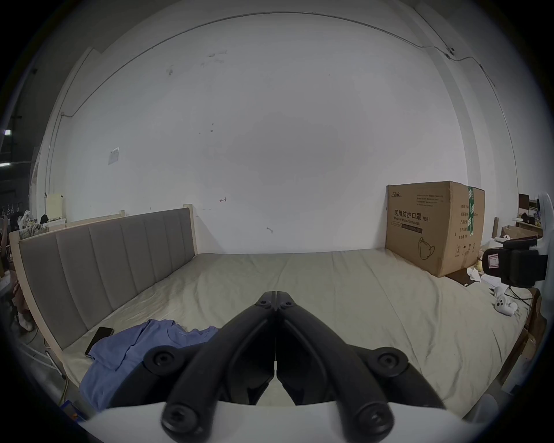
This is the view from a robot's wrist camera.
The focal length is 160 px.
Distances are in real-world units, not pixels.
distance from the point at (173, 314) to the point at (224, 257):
64.6 centimeters
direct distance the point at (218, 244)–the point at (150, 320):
82.0 centimeters
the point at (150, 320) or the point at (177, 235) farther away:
The point at (177, 235)
